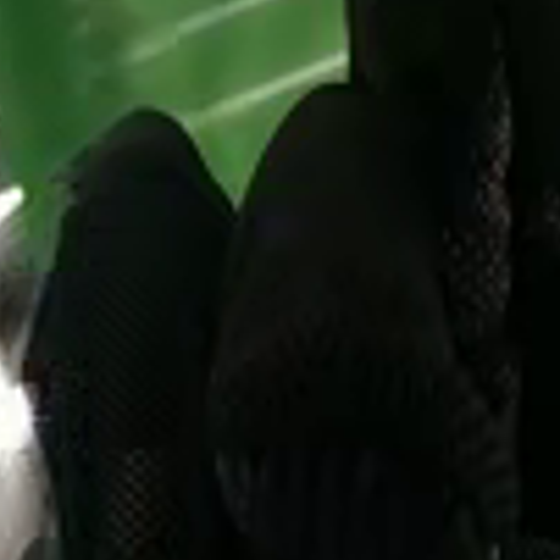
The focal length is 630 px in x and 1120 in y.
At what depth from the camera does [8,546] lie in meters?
3.569

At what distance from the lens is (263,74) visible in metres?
1.370

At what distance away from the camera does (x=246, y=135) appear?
1415 mm

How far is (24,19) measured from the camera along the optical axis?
1422mm

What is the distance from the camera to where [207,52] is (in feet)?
4.581

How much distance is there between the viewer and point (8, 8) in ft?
4.620

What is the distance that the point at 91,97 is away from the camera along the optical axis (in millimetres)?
1485

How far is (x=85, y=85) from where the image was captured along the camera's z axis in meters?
1.480
